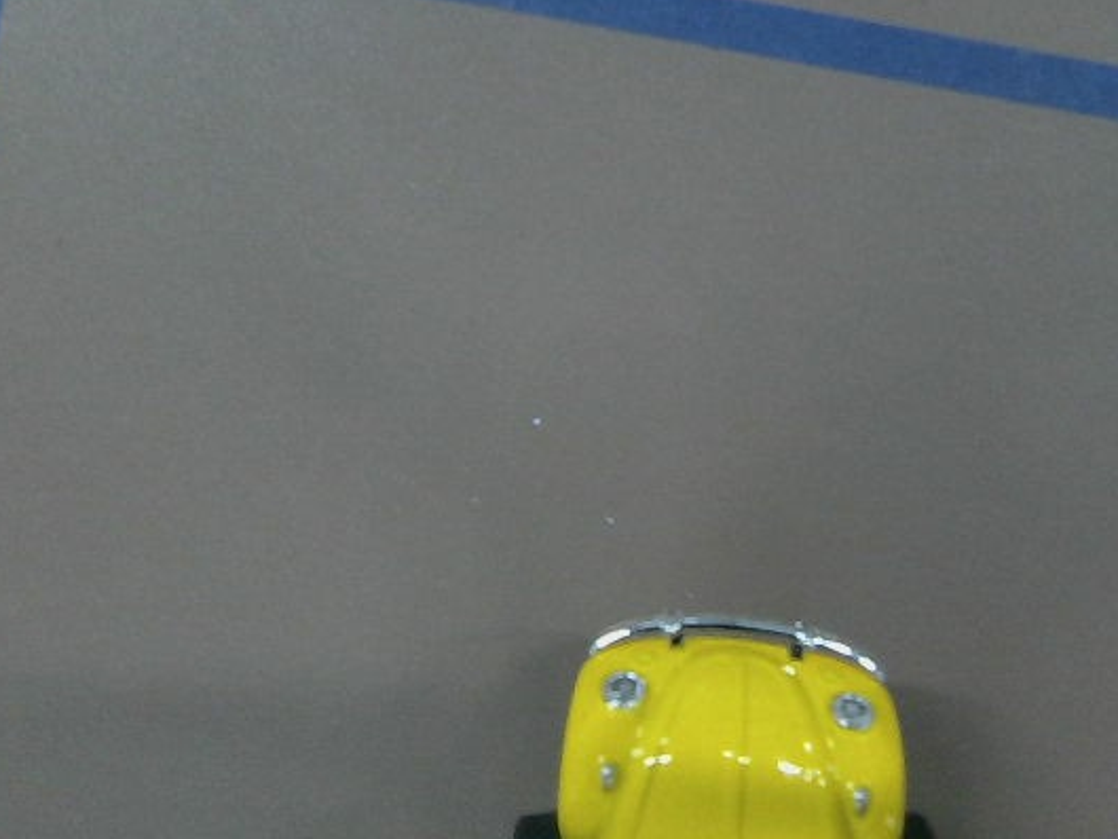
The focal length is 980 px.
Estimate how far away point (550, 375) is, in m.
0.183
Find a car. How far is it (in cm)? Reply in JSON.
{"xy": [742, 728], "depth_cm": 12.9}
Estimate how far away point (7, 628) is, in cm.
18.5
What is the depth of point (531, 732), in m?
0.183
